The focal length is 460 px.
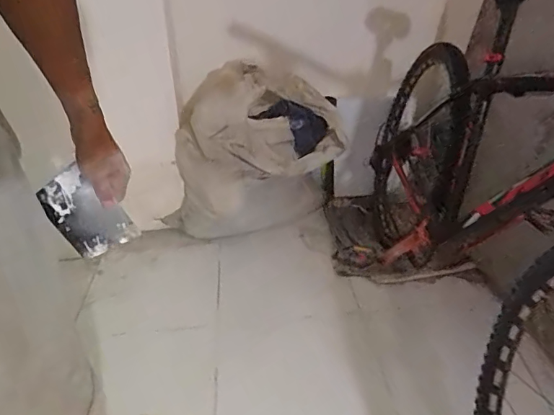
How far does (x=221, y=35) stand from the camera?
5.522 feet

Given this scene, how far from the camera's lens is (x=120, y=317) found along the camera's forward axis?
1245 millimetres

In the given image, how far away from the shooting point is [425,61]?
143.1 centimetres

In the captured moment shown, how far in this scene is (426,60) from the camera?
142.6 centimetres

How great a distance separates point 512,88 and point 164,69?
1.111m

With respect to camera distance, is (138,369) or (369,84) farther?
(369,84)

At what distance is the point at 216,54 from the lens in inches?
66.68

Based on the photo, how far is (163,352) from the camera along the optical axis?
1159 millimetres

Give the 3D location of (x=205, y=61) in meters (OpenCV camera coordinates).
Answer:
(-0.266, -0.547, 1.708)

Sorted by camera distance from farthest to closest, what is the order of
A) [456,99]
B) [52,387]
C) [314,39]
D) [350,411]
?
[314,39]
[456,99]
[350,411]
[52,387]

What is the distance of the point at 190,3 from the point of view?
1.680 meters

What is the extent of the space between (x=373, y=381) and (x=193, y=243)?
0.744 meters

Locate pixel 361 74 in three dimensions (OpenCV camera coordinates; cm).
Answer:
(32.1, -50.4, 172.7)

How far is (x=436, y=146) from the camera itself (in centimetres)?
127.5

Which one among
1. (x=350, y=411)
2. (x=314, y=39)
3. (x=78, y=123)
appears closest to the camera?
(x=78, y=123)

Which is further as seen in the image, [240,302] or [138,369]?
[240,302]

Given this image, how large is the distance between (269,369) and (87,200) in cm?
70.2

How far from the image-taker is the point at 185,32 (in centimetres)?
169.5

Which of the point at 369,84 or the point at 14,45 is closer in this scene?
the point at 14,45

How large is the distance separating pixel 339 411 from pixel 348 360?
0.472 feet

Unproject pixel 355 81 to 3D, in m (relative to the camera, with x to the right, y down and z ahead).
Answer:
(0.298, -0.480, 1.739)

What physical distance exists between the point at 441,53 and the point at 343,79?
20.62 inches

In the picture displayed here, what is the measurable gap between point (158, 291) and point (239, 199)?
37.1 cm
